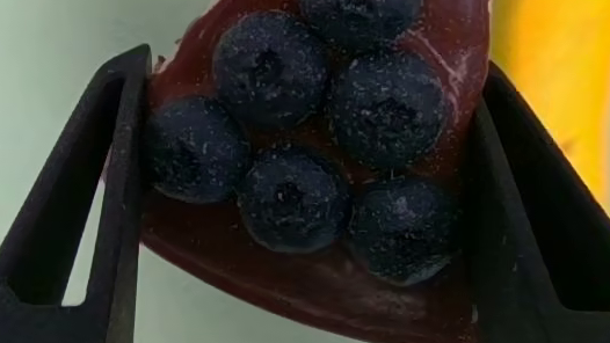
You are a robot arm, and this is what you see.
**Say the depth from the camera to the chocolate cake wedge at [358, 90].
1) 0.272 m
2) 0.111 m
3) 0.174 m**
2)

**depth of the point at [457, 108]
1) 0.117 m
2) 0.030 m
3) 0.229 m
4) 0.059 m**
1)

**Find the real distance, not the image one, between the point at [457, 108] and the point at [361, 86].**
0.016 m

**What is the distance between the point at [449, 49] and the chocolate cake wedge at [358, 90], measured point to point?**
0.016 m

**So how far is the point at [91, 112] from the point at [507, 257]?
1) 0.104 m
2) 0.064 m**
2)

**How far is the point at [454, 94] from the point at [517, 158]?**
0.013 m

